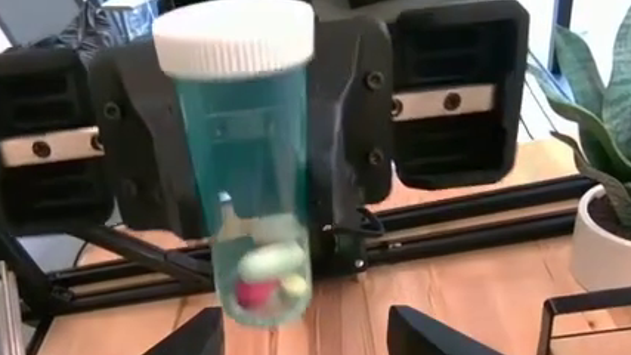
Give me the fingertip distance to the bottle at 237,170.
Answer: 3.9 centimeters
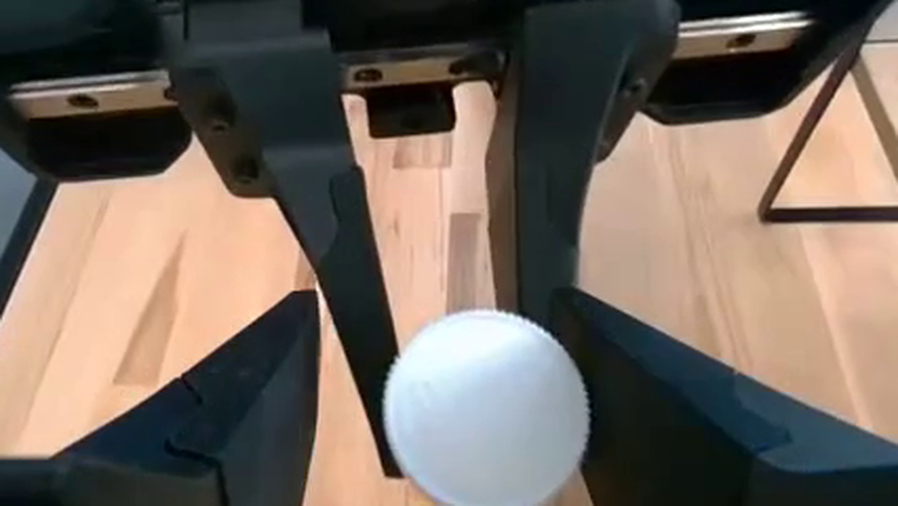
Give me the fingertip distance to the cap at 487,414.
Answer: 2.4 centimeters
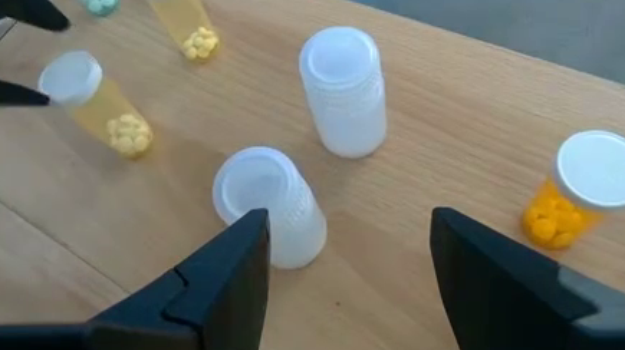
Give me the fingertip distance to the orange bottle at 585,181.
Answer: 8.3 centimeters
